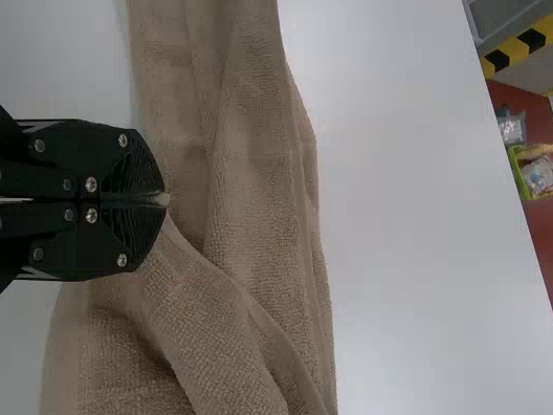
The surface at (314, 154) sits 324 millimeters from the camera.
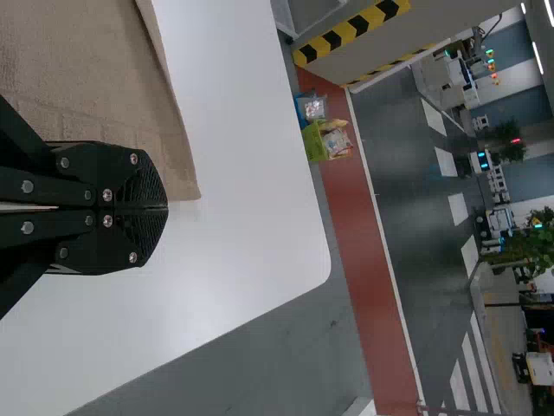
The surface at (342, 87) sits 3034 millimeters from the camera.
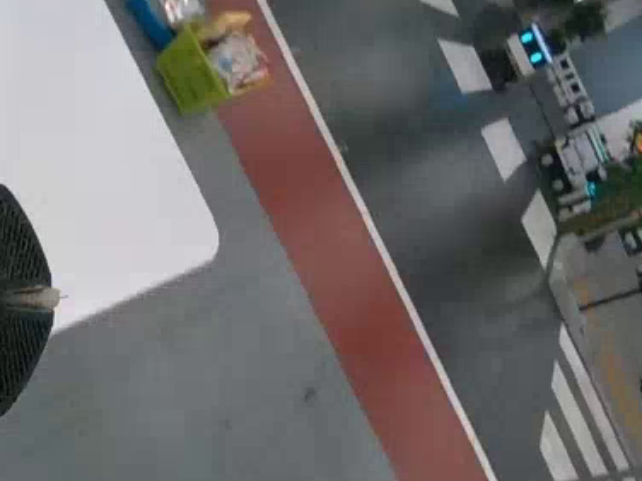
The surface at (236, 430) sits 1783 millimeters from the camera.
